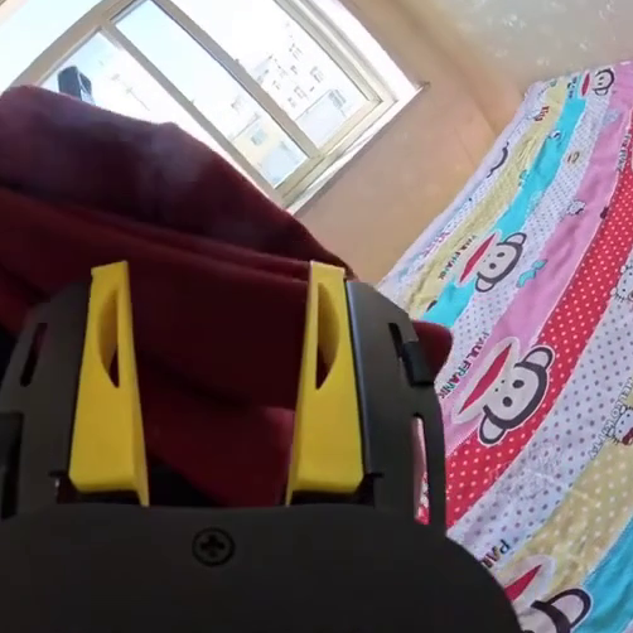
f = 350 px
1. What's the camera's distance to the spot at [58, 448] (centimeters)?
5.5 cm
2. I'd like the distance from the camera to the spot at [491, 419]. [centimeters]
60.4 cm
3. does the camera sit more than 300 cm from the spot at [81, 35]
no
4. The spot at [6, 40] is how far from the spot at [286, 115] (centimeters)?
189.3 cm
